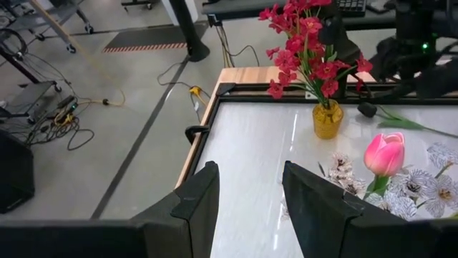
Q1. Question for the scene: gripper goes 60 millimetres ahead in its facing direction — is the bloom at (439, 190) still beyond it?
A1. yes

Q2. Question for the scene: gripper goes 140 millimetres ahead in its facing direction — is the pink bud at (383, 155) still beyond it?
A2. no

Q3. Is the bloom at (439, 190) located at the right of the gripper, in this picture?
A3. yes

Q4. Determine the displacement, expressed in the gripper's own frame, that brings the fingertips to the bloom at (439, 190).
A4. right by 174 millimetres, then down by 63 millimetres, then forward by 77 millimetres

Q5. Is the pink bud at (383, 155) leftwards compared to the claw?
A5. no

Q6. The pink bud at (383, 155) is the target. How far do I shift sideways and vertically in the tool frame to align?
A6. right by 137 millimetres, then down by 42 millimetres

